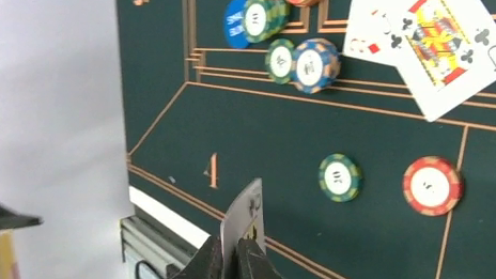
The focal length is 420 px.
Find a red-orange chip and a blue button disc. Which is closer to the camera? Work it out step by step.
Red-orange chip: at (432, 183), depth ≈ 28.2 cm
Blue button disc: at (235, 35), depth ≈ 42.1 cm
Comparison: 28.2 < 42.1
Closer: red-orange chip
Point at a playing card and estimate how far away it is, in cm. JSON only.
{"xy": [368, 41], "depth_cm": 30.7}
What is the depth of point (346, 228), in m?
0.36
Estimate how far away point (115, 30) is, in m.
0.71
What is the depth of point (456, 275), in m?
0.29
